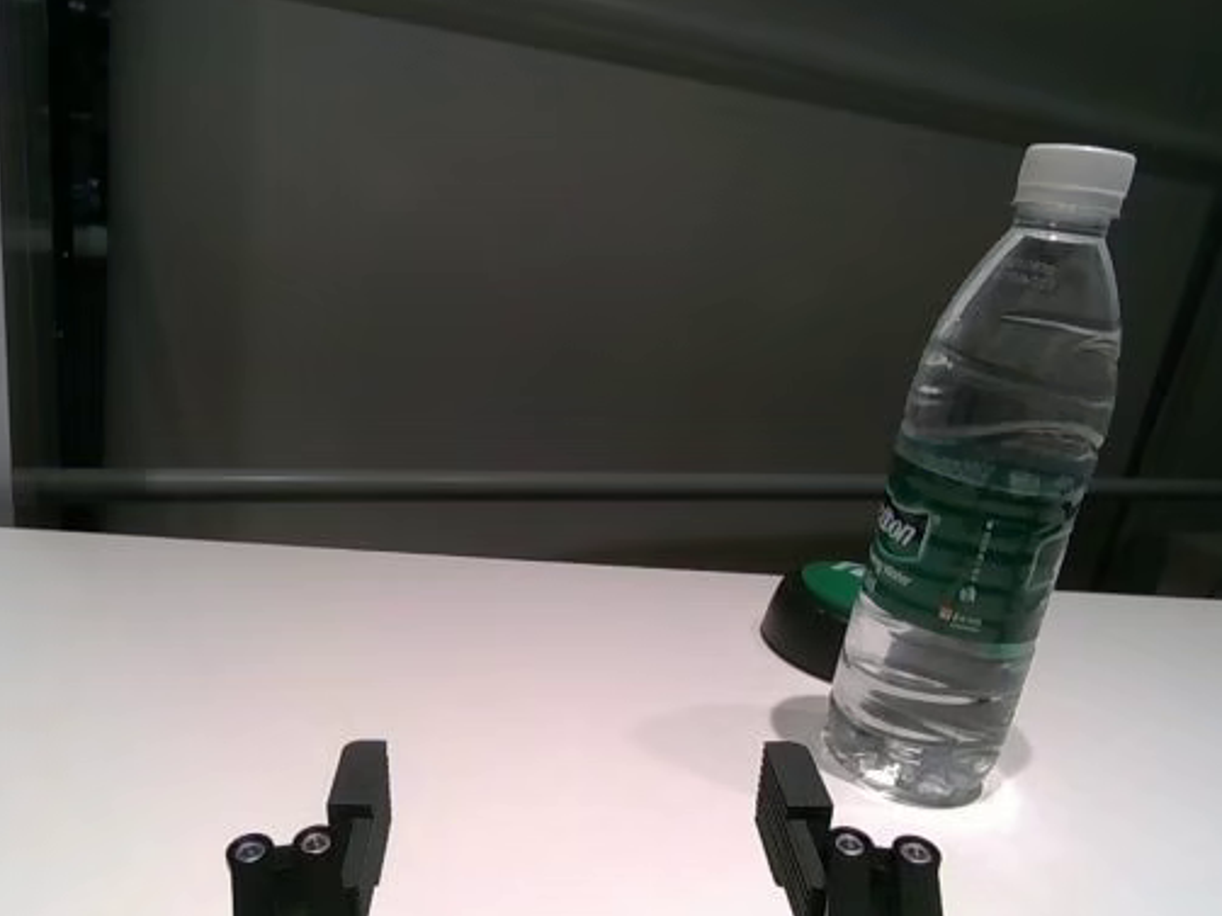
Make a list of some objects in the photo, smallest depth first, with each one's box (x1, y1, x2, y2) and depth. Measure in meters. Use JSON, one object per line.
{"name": "clear plastic water bottle", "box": [826, 146, 1135, 807], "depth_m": 0.283}
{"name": "green and black button", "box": [760, 561, 865, 680], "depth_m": 0.418}

